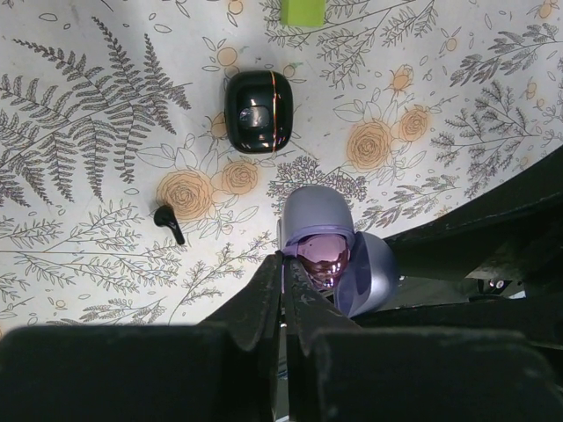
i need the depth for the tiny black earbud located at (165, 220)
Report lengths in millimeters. 258 mm
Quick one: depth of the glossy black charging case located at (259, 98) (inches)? 9.3 in
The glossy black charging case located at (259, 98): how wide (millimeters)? 44 mm
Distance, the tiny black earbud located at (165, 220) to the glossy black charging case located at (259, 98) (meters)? 0.103 m
